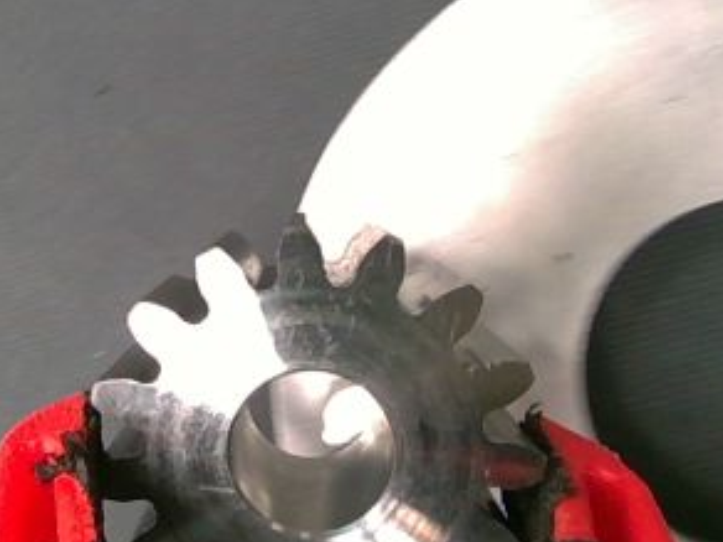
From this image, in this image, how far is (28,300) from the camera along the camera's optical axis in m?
0.150

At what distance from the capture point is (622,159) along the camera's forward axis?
0.140 m

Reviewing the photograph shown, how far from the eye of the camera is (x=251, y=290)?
0.087 meters

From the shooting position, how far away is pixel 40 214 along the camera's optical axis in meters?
0.150

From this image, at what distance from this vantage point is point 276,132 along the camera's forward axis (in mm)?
148

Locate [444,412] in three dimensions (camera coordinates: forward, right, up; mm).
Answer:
(88, 7, -12)

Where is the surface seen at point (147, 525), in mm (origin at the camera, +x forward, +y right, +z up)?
(95, -21, -25)

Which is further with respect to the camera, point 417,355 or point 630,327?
point 630,327

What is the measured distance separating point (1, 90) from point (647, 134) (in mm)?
98

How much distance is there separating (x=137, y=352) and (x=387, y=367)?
0.080ft

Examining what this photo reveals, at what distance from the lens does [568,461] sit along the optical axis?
92mm

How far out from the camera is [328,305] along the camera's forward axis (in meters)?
0.088

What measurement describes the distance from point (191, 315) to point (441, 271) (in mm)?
58

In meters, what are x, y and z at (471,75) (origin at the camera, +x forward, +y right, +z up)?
(0.140, 0.015, 0.028)

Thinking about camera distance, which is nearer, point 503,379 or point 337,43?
point 503,379

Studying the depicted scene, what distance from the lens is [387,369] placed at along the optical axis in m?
0.088

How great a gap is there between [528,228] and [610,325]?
0.019 m

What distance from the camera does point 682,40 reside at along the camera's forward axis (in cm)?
13.9

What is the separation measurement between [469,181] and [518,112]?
12 millimetres

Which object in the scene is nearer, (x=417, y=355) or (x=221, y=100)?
(x=417, y=355)

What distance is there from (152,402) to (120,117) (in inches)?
2.92
